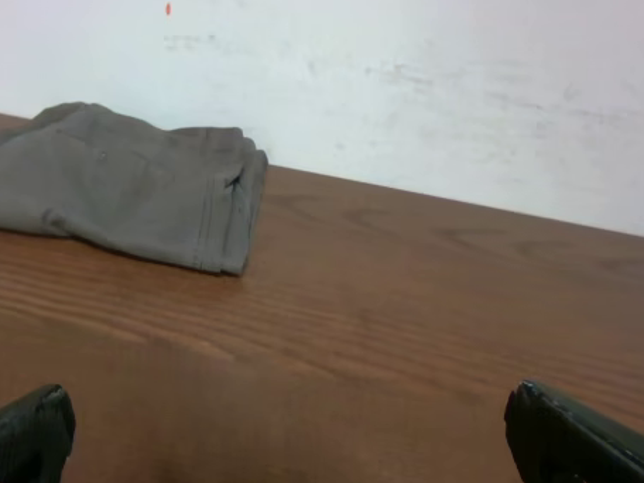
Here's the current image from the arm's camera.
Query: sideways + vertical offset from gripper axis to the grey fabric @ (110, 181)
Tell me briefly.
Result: The gripper should go 171 millimetres left and 64 millimetres down.
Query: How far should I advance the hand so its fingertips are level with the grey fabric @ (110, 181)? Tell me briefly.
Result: Approx. 343 millimetres.
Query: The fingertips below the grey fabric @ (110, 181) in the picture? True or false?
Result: True.
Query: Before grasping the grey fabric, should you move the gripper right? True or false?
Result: False
